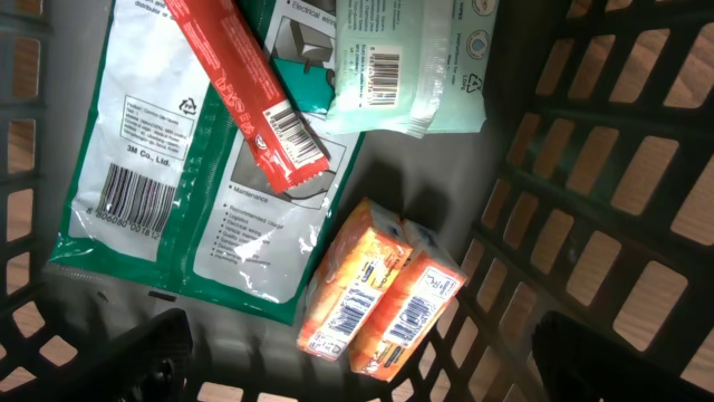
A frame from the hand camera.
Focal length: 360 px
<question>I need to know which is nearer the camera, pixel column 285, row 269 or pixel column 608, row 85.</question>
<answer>Pixel column 608, row 85.</answer>
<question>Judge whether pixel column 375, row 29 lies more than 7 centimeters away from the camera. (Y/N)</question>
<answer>Y.</answer>
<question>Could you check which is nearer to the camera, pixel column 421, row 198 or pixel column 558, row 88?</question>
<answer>Pixel column 558, row 88.</answer>
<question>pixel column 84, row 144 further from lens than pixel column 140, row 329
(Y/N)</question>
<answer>Y.</answer>
